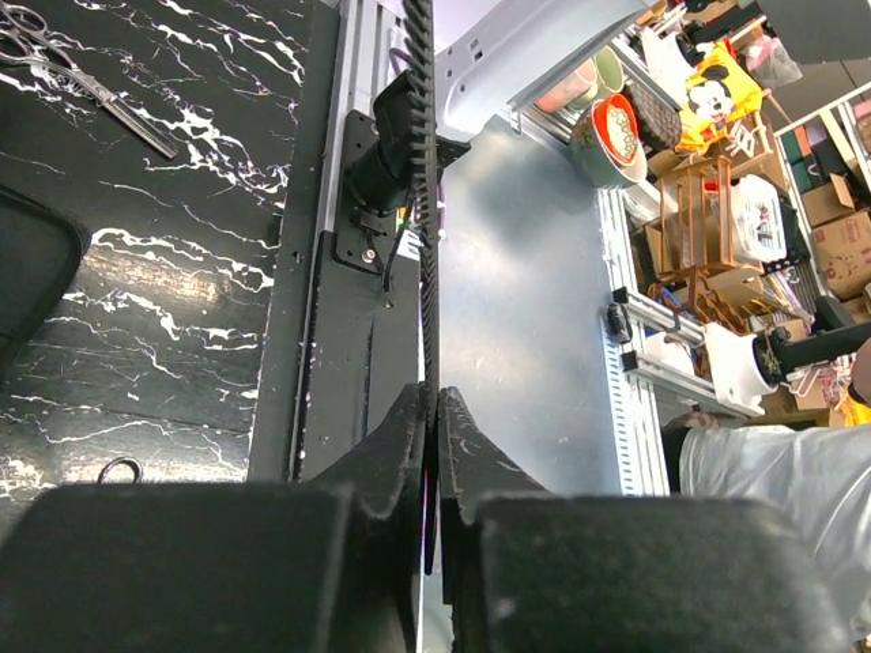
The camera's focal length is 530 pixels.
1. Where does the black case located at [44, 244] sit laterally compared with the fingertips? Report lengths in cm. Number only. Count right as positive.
-25.9
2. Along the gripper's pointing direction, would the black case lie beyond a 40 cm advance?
nope
